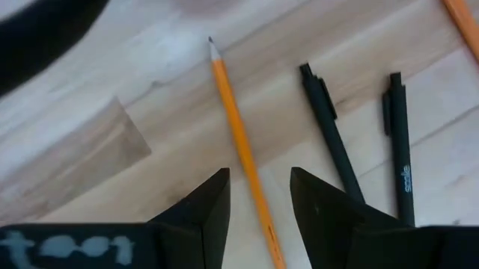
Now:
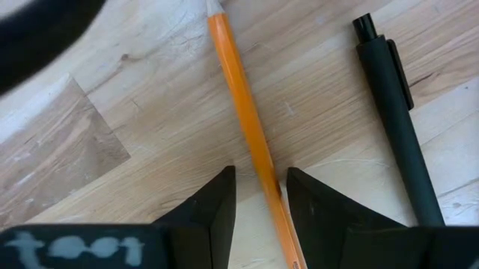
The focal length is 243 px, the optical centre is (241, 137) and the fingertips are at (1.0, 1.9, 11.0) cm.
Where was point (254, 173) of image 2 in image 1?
[240, 165]
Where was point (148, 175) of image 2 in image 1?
[164, 166]
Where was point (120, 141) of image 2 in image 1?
[145, 141]
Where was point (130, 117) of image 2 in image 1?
[154, 124]
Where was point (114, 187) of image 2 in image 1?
[138, 176]
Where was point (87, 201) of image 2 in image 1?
[115, 187]
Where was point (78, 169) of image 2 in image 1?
[111, 163]
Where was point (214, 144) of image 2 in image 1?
[212, 144]
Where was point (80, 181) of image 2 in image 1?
[111, 171]
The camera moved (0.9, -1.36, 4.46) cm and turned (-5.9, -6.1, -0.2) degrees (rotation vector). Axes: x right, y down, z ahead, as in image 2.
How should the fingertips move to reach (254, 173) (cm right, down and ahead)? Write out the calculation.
Same point in image 1: (240, 165)
Lens distortion: small
Without the rotation = (240, 165) rotated by (5.9, 6.1, 0.2) degrees = (266, 140)
Parallax in y = 140 − 173 = -33 px
Pixels from centre = 140 − 137 = 3 px
Depth = (focal length × move down − pixels from centre × move ahead) ÷ parallax = (243 × (-1.36) − 3 × 4.46) ÷ (-33) = (-330.48 − 13.38) ÷ (-33) = -343.86 ÷ (-33) = 10.4 cm
Right of the camera = (x − centre x) × depth ÷ focal length = (254 − 241) × 10.4 ÷ 243 = 0.6 cm
Down from the camera = (y − centre y) × depth ÷ focal length = (173 − 137) × 10.4 ÷ 243 = 1.5 cm
From the fingertips = (right, down, depth) − fingertips = (0.6, 1.5, 10.4) − (1.0, 1.9, 11.0) = (-0.4, -0.4, -0.6) cm
Between the fingers? yes
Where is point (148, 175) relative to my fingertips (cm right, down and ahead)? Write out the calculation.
Same point in image 1: (164, 166)
Lens distortion: small
Without the rotation = (164, 166) rotated by (5.9, 6.1, 0.2) degrees = (192, 140)
Parallax in x = 192 − 148 = 44 px
Pixels from centre = 192 − 241 = -49 px
Depth = (focal length × move right − pixels from centre × move ahead) ÷ parallax = (243 × 0.9 − (-49) × 4.46) ÷ 44 = (218.7 − (-218.54)) ÷ 44 = 437.24 ÷ 44 = 9.9 cm
Right of the camera = (x − centre x) × depth ÷ focal length = (148 − 241) × 9.9 ÷ 243 = -3.8 cm
Down from the camera = (y − centre y) × depth ÷ focal length = (175 − 137) × 9.9 ÷ 243 = 1.5 cm
From the fingertips = (right, down, depth) − fingertips = (-3.8, 1.5, 9.9) − (1.0, 1.9, 11.0) = (-4.8, -0.4, -1.1) cm
Between the fingers? maybe
